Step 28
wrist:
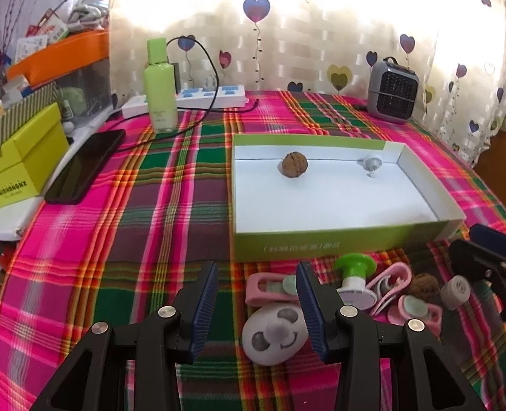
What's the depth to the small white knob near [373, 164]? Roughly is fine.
approximately 26 centimetres
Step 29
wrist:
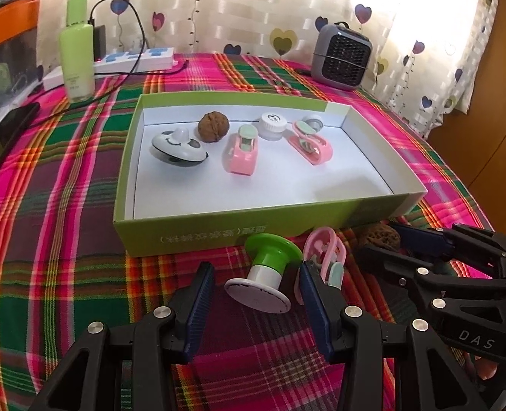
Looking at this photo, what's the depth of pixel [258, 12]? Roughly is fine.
approximately 40 centimetres
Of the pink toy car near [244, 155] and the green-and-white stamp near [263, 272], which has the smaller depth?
the green-and-white stamp
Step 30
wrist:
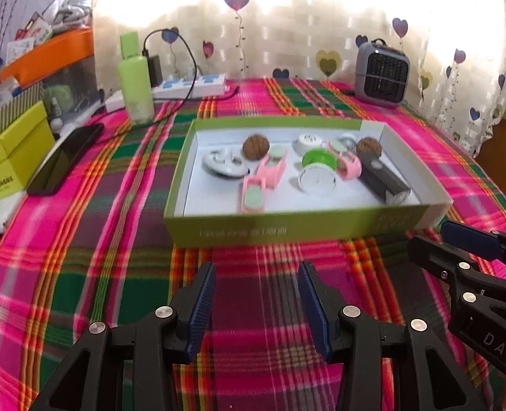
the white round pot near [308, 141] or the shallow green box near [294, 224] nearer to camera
the shallow green box
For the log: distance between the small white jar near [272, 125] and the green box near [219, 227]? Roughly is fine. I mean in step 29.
approximately 13 centimetres
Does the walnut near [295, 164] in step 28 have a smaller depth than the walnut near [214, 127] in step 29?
nope
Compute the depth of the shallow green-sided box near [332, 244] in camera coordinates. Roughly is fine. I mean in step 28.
approximately 17 centimetres
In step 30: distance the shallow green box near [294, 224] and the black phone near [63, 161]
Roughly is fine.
approximately 32 centimetres
